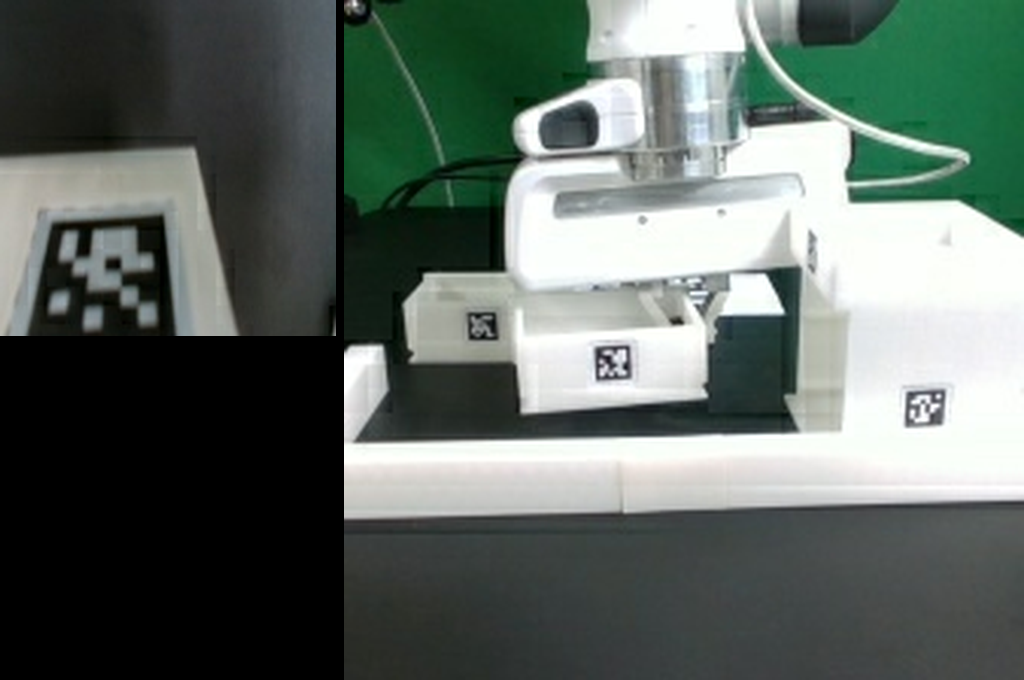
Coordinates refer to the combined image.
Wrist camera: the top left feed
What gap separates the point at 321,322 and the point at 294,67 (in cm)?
5.2

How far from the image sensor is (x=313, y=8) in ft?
0.346

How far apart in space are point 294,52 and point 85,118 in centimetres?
6.0

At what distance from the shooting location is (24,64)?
10.0 cm

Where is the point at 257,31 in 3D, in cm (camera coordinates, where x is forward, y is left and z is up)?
(10.5, -2.5, 2.1)

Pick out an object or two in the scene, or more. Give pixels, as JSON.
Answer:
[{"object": "tag", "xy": [106, 280]}]

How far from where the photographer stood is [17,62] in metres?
0.099

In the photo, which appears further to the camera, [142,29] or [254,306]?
[254,306]

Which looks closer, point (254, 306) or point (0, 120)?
point (0, 120)

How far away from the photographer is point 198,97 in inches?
4.23

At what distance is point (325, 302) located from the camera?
0.419ft

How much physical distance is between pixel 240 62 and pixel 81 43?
0.147ft

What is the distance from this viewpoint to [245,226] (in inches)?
4.65

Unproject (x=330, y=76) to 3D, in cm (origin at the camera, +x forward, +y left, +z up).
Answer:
(11.0, -4.7, 1.5)

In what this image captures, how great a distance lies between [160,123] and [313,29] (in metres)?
0.045

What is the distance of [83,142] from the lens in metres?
0.106

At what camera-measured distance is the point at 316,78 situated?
110mm
